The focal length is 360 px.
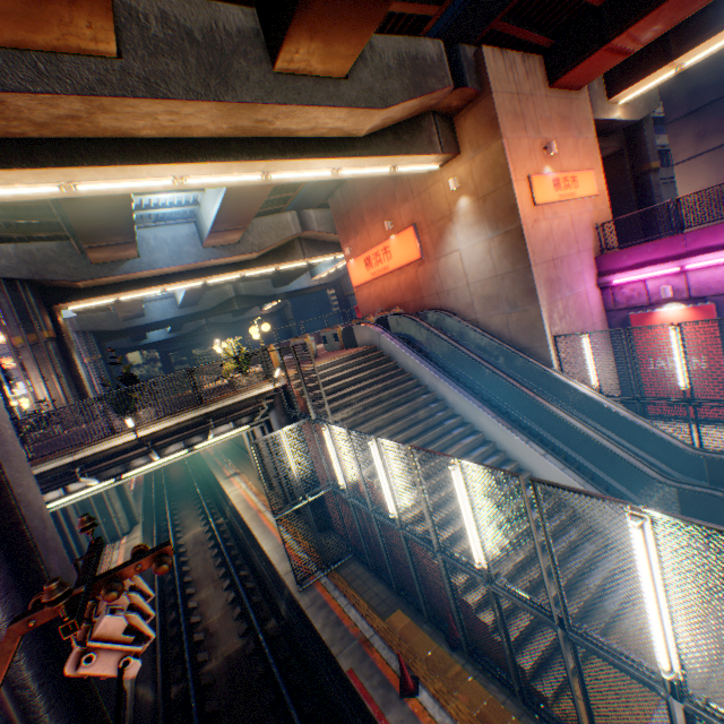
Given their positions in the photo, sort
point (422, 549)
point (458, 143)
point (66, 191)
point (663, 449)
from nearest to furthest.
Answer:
point (422, 549)
point (66, 191)
point (663, 449)
point (458, 143)

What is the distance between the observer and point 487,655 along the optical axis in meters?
7.61

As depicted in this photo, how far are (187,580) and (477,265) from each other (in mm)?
18091

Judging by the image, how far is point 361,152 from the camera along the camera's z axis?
38.5 ft

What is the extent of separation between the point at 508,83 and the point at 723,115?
78.4 ft

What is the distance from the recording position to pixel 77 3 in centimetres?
608

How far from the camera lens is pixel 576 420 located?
11.1 m

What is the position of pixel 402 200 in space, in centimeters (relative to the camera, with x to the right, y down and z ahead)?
(192, -772, 1734)

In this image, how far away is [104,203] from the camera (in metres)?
12.8

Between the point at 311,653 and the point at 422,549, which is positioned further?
the point at 311,653

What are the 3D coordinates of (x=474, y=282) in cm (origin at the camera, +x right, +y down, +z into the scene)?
(476, -337, 1530)

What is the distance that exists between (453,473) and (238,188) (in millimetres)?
14091

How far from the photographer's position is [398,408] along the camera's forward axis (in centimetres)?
1188

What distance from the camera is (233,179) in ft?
34.1

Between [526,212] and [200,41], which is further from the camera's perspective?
[526,212]

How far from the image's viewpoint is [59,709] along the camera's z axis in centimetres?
701

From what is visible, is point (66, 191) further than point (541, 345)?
No

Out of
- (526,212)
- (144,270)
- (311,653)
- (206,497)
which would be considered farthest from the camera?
(206,497)

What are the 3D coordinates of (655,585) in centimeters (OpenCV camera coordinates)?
(308, 234, 379)

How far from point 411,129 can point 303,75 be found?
482 cm

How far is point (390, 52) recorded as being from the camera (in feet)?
35.0

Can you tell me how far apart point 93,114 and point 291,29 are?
179 inches

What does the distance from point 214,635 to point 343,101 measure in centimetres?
1696
